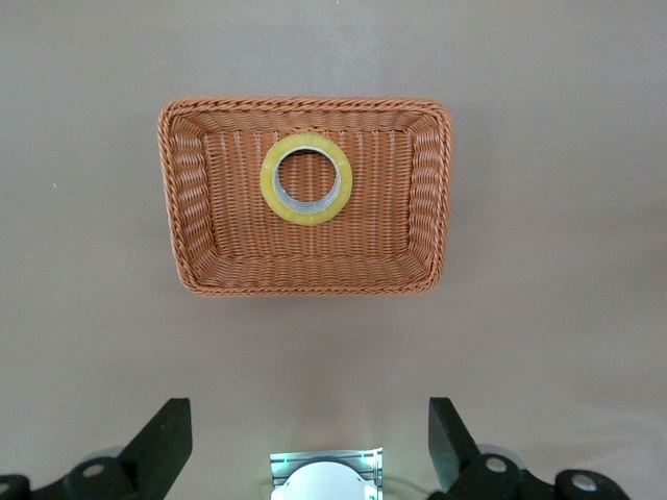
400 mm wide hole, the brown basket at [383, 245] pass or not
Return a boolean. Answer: true
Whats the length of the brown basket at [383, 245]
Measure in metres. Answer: 0.343 m
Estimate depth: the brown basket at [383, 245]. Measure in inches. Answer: 22.6 in
